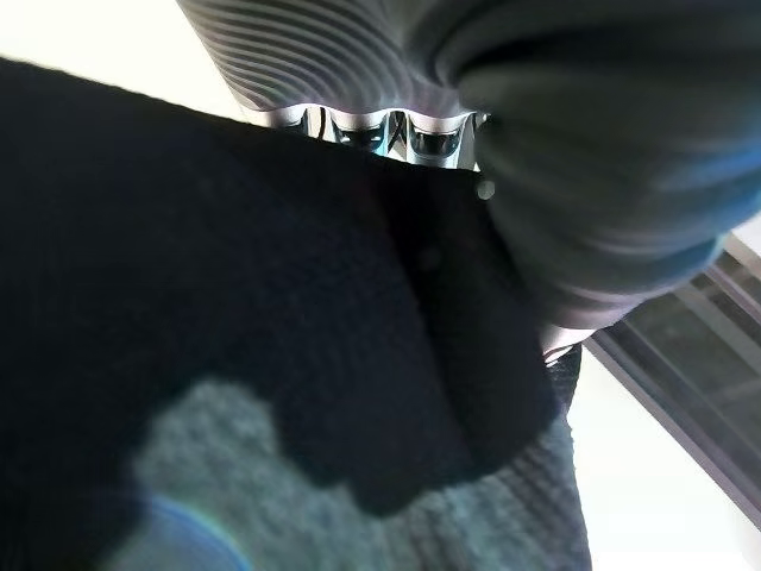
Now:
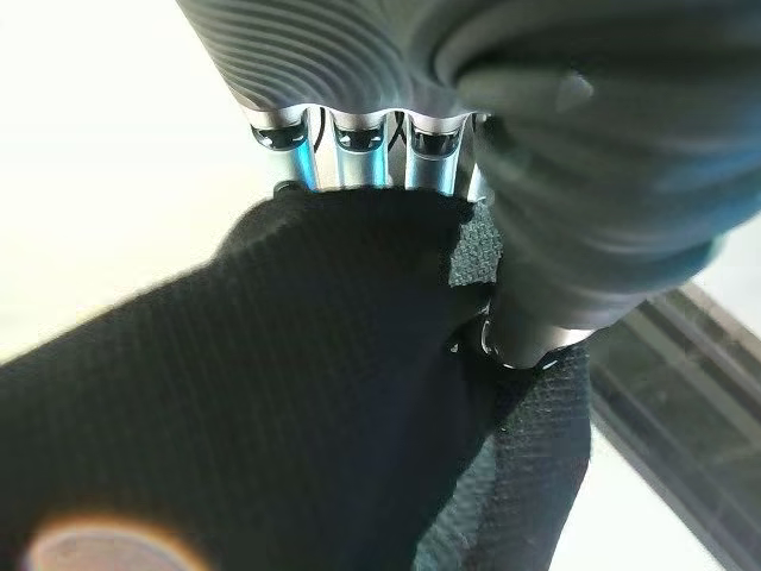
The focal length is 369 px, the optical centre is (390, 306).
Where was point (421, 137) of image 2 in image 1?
on the gripper
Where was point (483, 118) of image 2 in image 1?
on the gripper
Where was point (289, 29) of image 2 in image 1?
on the gripper
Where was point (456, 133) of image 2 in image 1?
on the gripper
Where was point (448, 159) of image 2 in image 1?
on the gripper
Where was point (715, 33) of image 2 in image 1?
on the gripper
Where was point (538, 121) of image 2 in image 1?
on the gripper
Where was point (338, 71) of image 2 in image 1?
on the gripper
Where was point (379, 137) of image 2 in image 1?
on the gripper
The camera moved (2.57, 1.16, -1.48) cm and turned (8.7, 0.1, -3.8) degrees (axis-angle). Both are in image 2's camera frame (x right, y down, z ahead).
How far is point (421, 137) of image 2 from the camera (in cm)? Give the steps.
In image 1: it moves with the camera, so can't triangulate
Estimated depth: about 12.7 cm
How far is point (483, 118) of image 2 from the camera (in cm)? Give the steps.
In image 1: it moves with the camera, so can't triangulate
Estimated depth: about 6.2 cm
